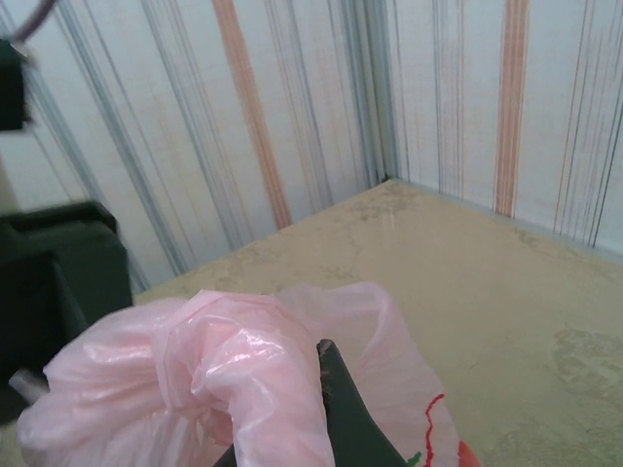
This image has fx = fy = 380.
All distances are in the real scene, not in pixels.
As the crow flies, pixel (613, 207) to pixel (496, 295) is 7.6 inches.
The range from the camera to pixel (531, 424) is 12.7 inches.
The z-distance from the camera to pixel (90, 17) is 21.2 inches.
The distance between the lens and pixel (225, 198) is 28.6 inches.
The z-distance from the camera to pixel (613, 207) is 19.0 inches.
Pixel (496, 295) appears at a camera distance of 18.1 inches.
